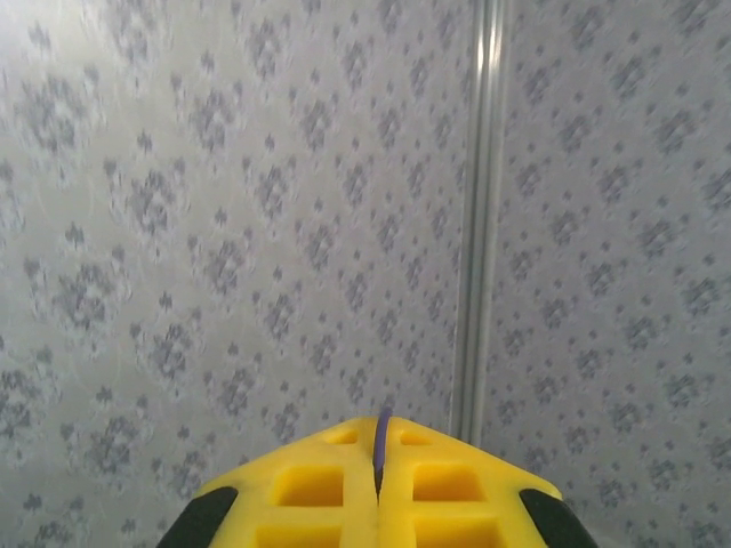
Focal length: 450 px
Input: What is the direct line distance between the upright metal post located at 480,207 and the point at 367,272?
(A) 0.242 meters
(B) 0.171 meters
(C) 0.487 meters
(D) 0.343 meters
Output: (A)
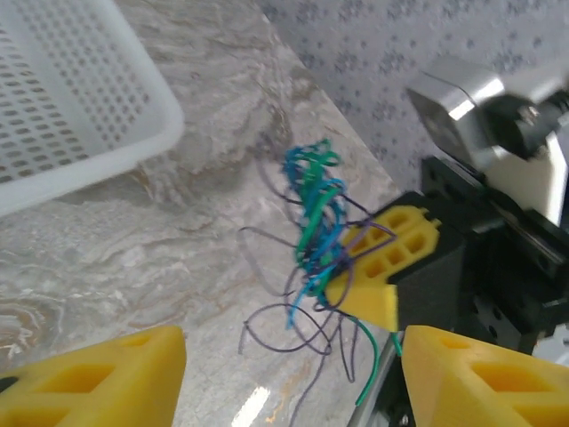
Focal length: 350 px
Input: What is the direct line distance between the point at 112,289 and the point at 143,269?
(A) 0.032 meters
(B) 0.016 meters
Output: (A)
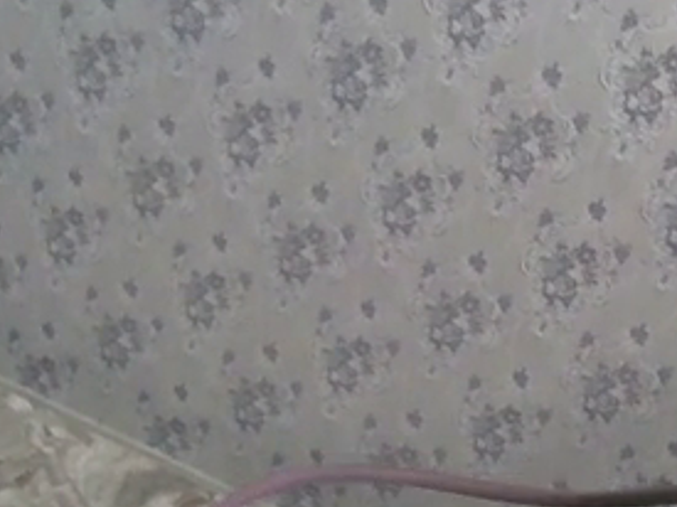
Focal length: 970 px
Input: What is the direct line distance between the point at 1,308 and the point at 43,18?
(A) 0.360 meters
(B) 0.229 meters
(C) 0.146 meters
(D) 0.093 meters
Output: (B)
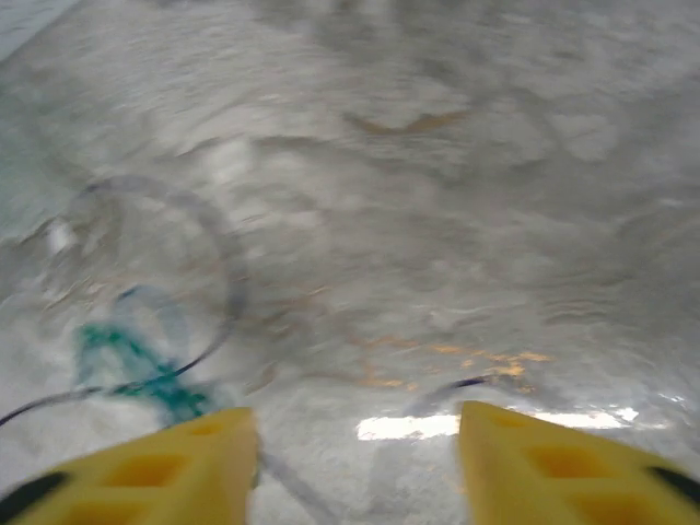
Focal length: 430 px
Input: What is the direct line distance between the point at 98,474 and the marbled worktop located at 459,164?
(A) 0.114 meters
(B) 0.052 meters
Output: (A)
